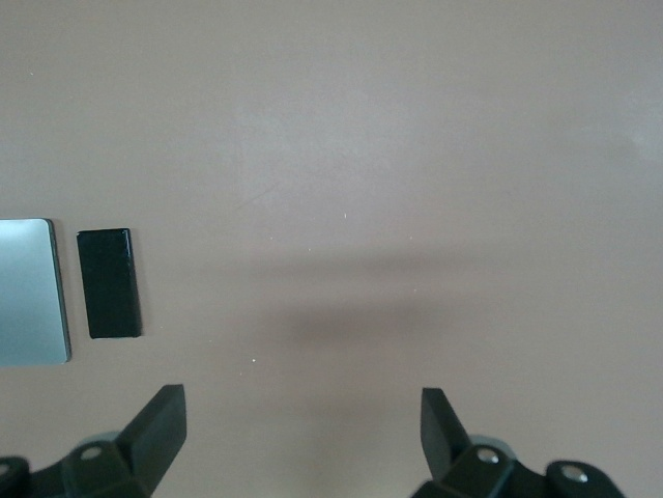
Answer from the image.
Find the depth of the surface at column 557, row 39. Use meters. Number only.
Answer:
0.531
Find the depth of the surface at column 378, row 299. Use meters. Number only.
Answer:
0.578
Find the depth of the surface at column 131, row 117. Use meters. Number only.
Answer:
0.540
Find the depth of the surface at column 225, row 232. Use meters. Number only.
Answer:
0.563
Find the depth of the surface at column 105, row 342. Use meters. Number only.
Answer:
0.583
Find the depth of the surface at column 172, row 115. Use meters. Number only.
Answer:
0.541
